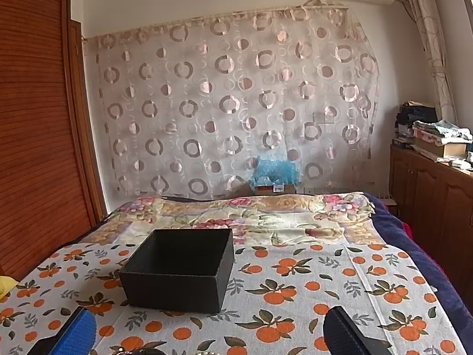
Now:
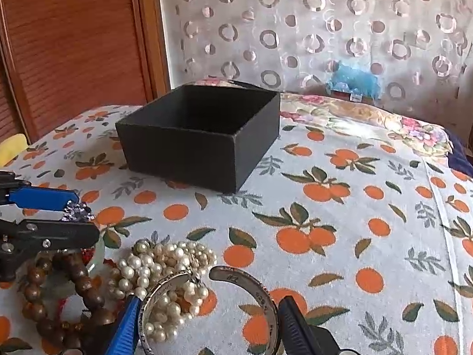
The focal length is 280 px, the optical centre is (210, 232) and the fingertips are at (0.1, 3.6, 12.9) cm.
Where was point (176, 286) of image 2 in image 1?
out of view
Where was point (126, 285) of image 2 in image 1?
out of view
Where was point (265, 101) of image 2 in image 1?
[225, 240]
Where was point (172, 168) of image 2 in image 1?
[168, 302]
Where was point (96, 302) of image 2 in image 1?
out of view
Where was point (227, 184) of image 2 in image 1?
[214, 309]
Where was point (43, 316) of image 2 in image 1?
out of view
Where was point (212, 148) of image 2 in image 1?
[200, 286]
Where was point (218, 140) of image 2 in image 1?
[204, 280]
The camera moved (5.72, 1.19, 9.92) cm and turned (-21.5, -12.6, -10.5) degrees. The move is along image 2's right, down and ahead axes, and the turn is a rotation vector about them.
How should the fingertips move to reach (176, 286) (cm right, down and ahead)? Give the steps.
Same point in image 1: out of view, so can't triangulate
Depth ≈ 16.3 cm
Right of the camera = (x − centre x) × depth / focal length = (176 − 210) × 16.3 / 280 = -2.0 cm
Down from the camera = (y − centre y) × depth / focal length = (286 − 232) × 16.3 / 280 = 3.1 cm
Offset = (right, down, depth) − fingertips = (-2.0, 3.1, 16.3) − (0.1, 3.6, 12.9) = (-2.1, -0.5, 3.4) cm
Would closing now pinch that exact spot? no
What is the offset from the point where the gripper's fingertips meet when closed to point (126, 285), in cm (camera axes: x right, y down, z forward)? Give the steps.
Same point in image 1: out of view, so can't triangulate
Depth ≈ 16.7 cm
Right of the camera ≈ -5.2 cm
Down from the camera ≈ 3.3 cm
Offset = (right, down, depth) − fingertips = (-5.2, 3.3, 16.7) − (0.1, 3.6, 12.9) = (-5.3, -0.3, 3.8) cm
Would closing now pinch that exact spot? no
